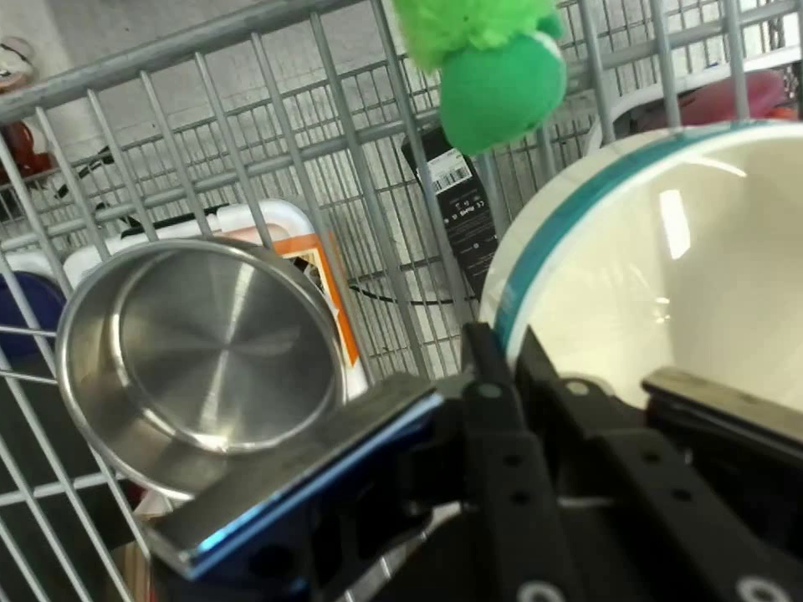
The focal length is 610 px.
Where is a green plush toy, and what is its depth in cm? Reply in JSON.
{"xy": [483, 40], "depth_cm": 18.0}
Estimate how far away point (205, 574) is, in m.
0.079
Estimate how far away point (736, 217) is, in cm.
19.0
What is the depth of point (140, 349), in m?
0.240
